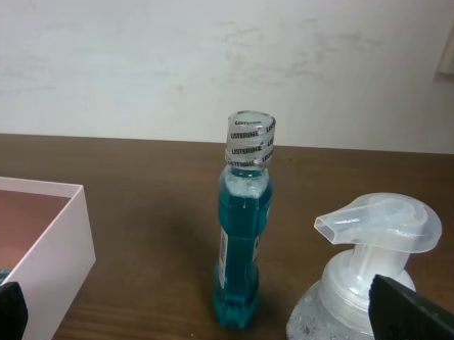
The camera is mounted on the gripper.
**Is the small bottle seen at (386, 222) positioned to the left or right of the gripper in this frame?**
Measured against the claw, the small bottle seen at (386, 222) lies right.

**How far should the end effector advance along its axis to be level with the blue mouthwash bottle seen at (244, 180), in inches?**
Counting only the direction the gripper points, the blue mouthwash bottle seen at (244, 180) is ahead of the jaw tips by 4.9 inches.

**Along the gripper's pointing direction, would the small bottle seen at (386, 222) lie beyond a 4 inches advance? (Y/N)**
N

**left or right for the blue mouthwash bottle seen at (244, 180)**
Aligning the TCP with the blue mouthwash bottle seen at (244, 180) requires a shift to the right.

